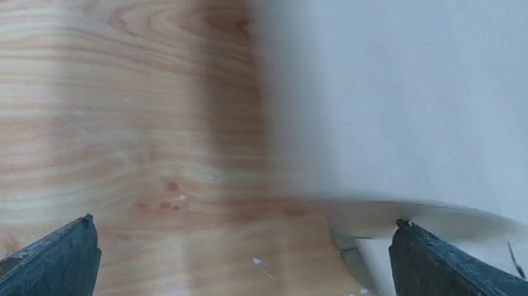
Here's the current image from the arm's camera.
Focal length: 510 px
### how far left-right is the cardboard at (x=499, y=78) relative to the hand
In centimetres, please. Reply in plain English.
Taken left-right from the claw, the cardboard at (x=499, y=78) is located 19.4 centimetres right.

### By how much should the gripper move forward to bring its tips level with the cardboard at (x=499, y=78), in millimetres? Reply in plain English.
Measured along the approach axis, the fingertips are short of the cardboard at (x=499, y=78) by 223 millimetres.

